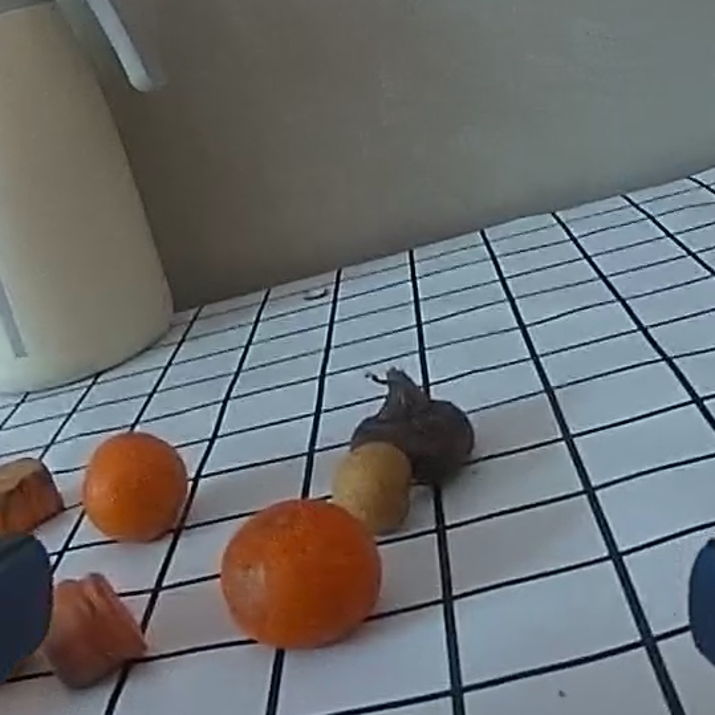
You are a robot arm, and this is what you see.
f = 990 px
(1) Would a ruler show the large orange at column 299, row 568 as wider than 0.8 inches?
Solution: Yes
(2) Distance of the cream thermos jug at column 33, row 215 relative to the yellowish fruit at column 372, row 478? Round it.
Solution: 12 inches
